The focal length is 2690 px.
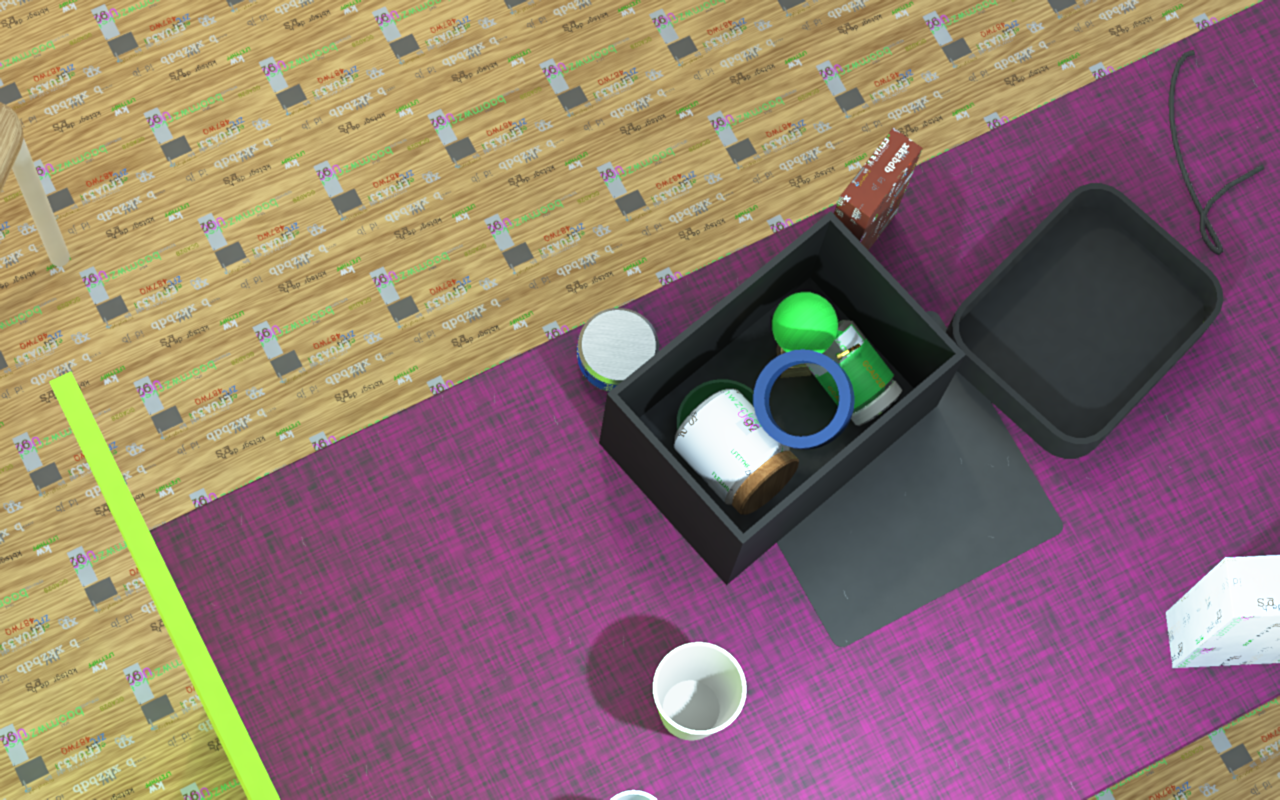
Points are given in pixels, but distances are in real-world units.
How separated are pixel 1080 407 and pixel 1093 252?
0.177 metres

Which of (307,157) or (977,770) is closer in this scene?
(977,770)

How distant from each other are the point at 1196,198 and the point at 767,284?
519mm

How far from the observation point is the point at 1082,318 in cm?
287.4

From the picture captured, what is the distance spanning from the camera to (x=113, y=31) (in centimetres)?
389.7

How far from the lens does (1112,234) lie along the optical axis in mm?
2906

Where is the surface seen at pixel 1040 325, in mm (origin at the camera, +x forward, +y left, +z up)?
(2869, -427, 80)

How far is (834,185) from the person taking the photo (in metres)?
3.894

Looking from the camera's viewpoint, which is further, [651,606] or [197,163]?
[197,163]

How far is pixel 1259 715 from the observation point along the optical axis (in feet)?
12.119

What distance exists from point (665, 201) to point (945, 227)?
101.7 centimetres

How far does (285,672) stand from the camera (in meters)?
2.709

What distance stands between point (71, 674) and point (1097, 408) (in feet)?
4.943

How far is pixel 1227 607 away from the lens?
8.421 feet

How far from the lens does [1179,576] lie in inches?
110.17

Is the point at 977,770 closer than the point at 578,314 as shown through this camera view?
Yes

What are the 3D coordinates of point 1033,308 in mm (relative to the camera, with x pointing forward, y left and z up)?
(2874, -421, 98)

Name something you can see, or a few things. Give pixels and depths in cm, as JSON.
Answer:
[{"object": "jar", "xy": [735, 452], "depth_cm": 268.3}, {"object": "ball", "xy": [805, 323], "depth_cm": 270.2}]
